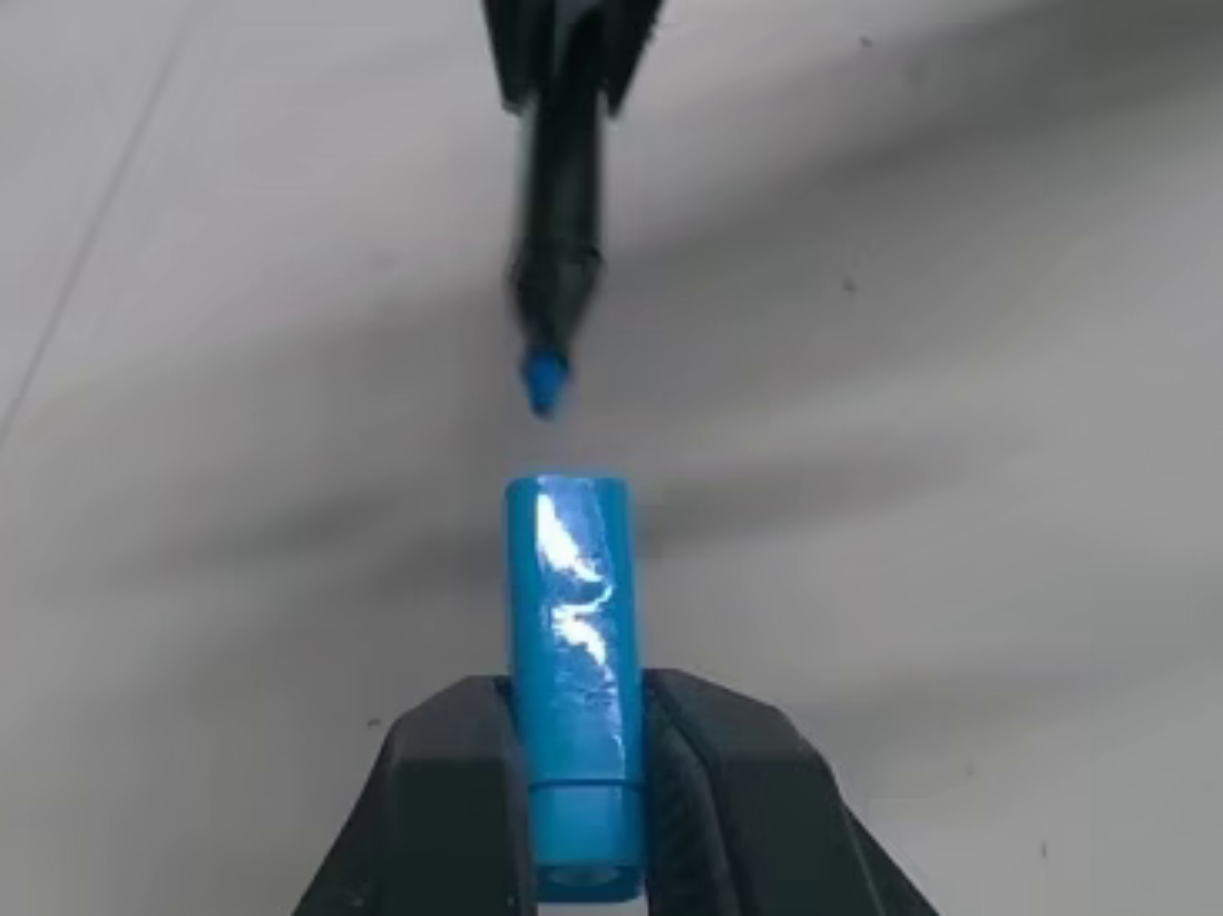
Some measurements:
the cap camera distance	102 millimetres
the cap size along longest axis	35 millimetres
